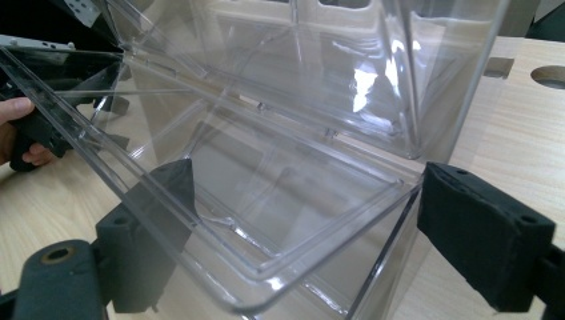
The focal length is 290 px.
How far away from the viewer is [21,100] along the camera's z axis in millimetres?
295

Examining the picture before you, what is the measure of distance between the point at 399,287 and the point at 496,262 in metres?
0.136

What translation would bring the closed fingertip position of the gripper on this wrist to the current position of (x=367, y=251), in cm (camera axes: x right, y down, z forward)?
(5.6, 6.3, 10.7)

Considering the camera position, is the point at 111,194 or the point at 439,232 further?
the point at 111,194

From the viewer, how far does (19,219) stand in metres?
0.309

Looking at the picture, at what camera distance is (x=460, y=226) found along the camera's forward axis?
8.0cm

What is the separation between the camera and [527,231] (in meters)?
0.063

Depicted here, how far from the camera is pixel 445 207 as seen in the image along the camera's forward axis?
3.36 inches

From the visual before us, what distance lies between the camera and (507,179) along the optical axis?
0.241 m

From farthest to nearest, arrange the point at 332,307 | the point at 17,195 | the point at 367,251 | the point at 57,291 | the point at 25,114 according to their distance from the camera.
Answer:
the point at 17,195
the point at 25,114
the point at 367,251
the point at 332,307
the point at 57,291

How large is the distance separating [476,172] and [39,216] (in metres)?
0.436

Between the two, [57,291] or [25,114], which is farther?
[25,114]

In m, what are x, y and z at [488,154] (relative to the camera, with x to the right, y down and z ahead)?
(0.188, -0.005, 0.262)

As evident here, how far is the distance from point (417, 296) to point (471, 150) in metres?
0.153

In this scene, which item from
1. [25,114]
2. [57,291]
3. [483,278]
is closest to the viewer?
[57,291]

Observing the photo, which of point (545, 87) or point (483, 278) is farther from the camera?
point (545, 87)

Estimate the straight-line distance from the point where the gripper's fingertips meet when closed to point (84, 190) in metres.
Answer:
0.315

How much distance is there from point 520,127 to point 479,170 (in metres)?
0.076

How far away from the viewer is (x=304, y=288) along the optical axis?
0.677 ft

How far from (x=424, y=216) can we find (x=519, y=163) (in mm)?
222

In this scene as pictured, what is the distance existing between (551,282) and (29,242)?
38.3 cm

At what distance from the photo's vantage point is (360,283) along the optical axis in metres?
0.203

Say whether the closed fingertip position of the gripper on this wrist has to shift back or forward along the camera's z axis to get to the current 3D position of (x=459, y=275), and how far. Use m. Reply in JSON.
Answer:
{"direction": "forward", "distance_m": 0.083}

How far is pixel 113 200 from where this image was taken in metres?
0.305

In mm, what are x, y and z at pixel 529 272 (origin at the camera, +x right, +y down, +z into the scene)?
(57, 26, 66)

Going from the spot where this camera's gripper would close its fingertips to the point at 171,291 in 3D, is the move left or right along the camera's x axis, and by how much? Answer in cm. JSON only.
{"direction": "left", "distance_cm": 9.4}

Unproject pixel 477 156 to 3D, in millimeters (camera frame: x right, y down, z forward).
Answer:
(178, -3, 262)
